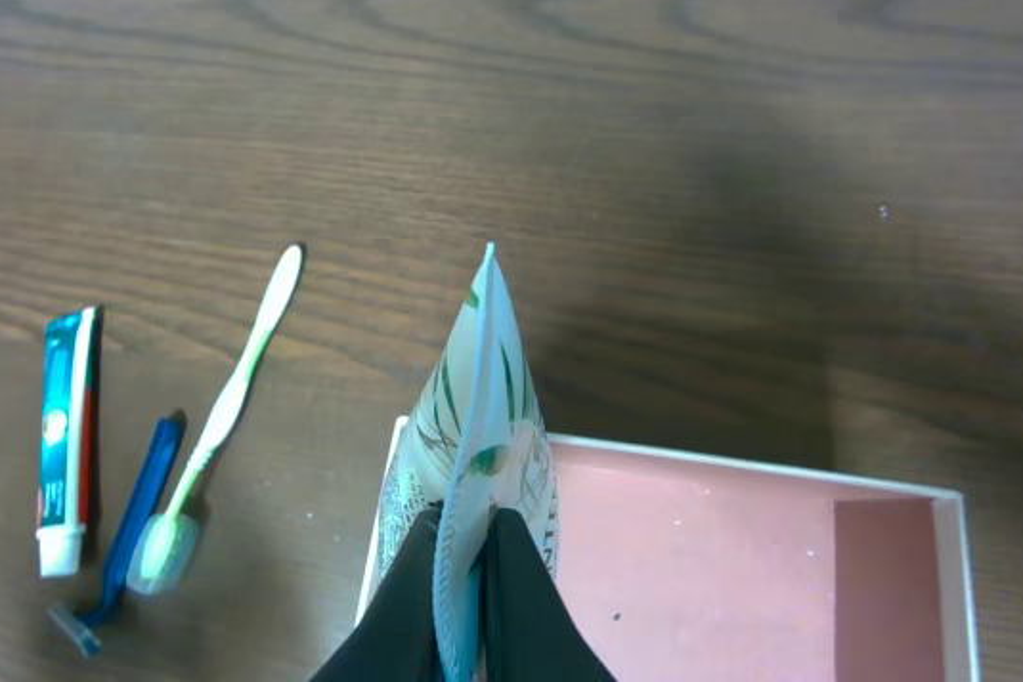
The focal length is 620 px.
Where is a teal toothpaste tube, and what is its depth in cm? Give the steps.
Pixel: (73, 331)
Edge pixels: (62, 576), (73, 313)
Size in the image = sqrt((73 - 62)^2 + (576 - 313)^2) = 263 px
True size ≈ 14.5 cm
Depth = focal length * true size / size in the image = 620 * 14.5 / 263 = 34.2 cm
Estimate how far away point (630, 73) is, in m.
0.361
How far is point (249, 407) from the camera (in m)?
0.336
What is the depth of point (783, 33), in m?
0.355
